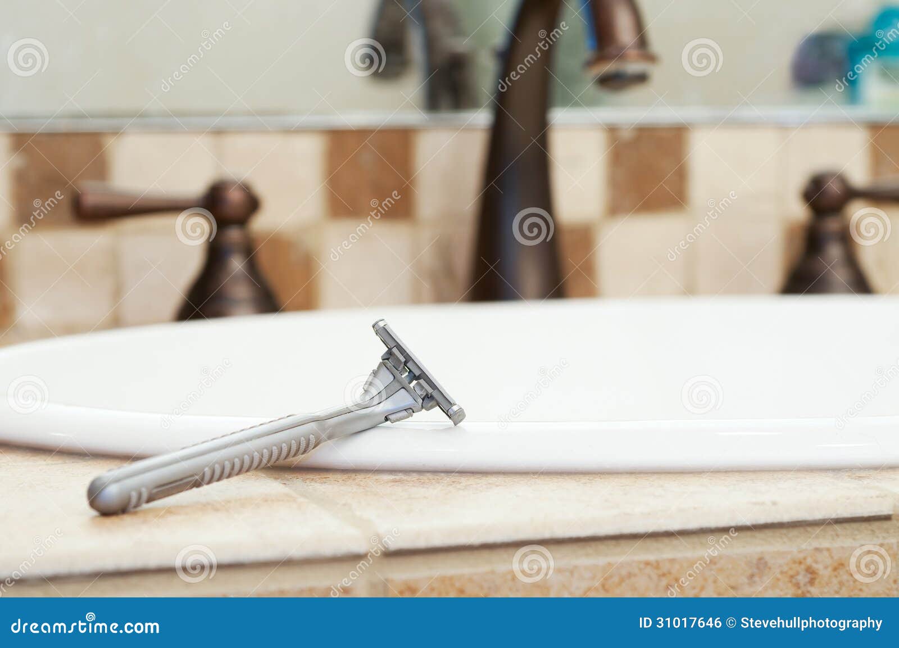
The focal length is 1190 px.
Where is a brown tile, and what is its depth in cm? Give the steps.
Pixel: (54, 172)
Endpoints: (13, 204), (100, 136)
Size in pixels = √((100 − 13)² + (204 − 136)²) = 110 px
Actual size ≈ 6.1 cm
Depth = focal length × actual size / size in pixels = 1190 × 6.1 / 110 = 66.0 cm
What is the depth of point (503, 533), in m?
0.32
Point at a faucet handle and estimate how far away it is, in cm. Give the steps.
Pixel: (137, 204)
Endpoints: (75, 204), (258, 202)
Size in pixels = √((258 − 75)² + (204 − 202)²) = 183 px
Actual size ≈ 9.4 cm
Depth = focal length × actual size / size in pixels = 1190 × 9.4 / 183 = 61.1 cm
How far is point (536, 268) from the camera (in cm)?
64.1
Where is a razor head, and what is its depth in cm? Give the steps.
Pixel: (417, 371)
Endpoints: (374, 322), (461, 421)
Size in pixels = √((461 − 374)² + (421 − 322)²) = 132 px
Actual size ≈ 4.2 cm
Depth = focal length × actual size / size in pixels = 1190 × 4.2 / 132 = 37.9 cm
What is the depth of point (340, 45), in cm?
69.1
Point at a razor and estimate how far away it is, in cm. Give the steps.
Pixel: (278, 436)
Endpoints: (90, 503), (435, 379)
Size in pixels = √((435 − 90)² + (503 − 379)²) = 367 px
Actual size ≈ 10.7 cm
Depth = focal length × actual size / size in pixels = 1190 × 10.7 / 367 = 34.7 cm
